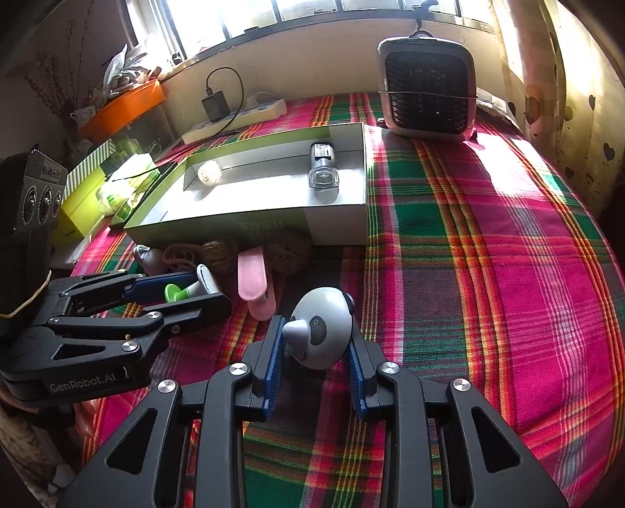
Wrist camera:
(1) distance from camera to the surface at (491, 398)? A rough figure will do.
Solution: ~3in
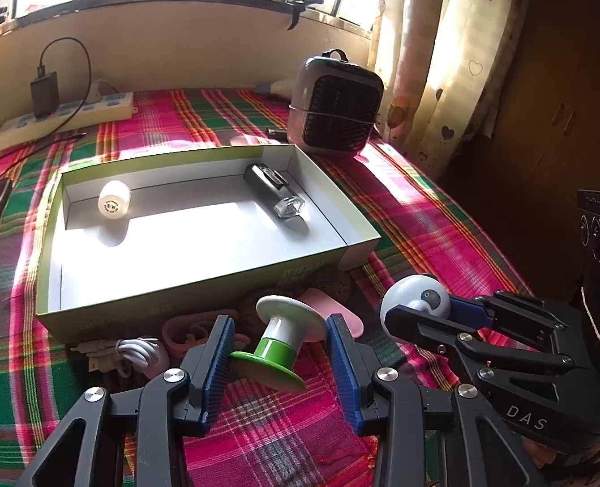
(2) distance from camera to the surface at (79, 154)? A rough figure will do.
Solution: ~10in
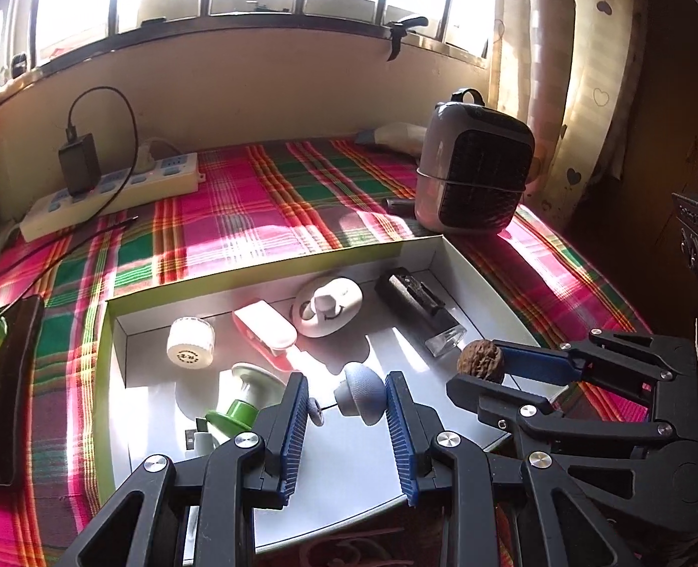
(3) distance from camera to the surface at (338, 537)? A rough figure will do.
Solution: ~4in
